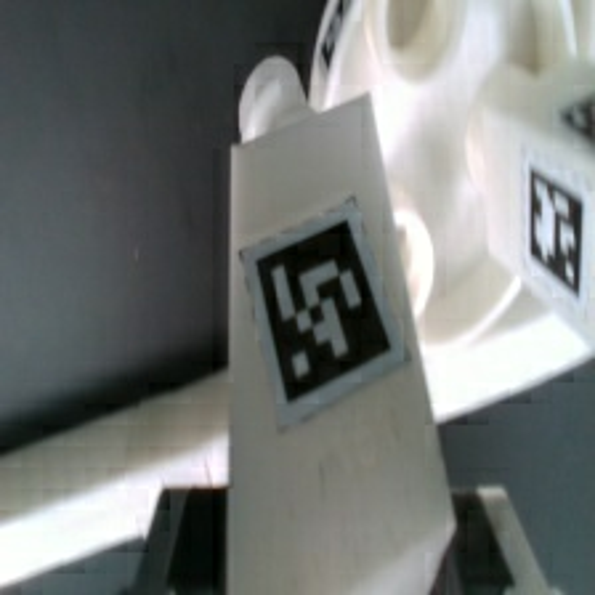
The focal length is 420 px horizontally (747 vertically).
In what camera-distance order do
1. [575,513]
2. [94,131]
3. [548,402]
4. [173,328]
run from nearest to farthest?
1. [94,131]
2. [173,328]
3. [548,402]
4. [575,513]

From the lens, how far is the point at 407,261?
0.188m

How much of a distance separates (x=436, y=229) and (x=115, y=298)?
151mm

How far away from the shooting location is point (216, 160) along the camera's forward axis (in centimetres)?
18.4

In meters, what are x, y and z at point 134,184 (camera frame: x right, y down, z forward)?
(-0.073, -0.027, 0.183)

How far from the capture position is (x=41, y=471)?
200 mm

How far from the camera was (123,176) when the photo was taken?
0.597 feet

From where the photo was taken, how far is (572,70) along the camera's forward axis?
0.508 ft

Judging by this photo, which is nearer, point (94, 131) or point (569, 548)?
point (94, 131)

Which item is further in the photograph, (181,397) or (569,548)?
(569,548)

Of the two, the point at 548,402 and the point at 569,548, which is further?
the point at 569,548

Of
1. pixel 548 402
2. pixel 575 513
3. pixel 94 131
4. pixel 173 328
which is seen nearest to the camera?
pixel 94 131

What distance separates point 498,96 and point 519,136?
0.070 feet

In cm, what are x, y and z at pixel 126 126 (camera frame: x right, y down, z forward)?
(-7.3, -3.9, 17.6)

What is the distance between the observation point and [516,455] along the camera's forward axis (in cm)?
25.0

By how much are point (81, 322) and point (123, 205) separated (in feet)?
0.136

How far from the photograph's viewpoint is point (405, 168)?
18.6 centimetres

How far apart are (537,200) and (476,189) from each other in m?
0.047

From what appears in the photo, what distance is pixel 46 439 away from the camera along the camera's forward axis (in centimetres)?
21.5

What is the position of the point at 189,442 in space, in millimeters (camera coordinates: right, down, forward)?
(-51, 38, 192)

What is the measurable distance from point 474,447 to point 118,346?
19.7cm

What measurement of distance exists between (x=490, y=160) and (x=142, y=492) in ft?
0.556

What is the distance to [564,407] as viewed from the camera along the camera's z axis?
0.244 metres
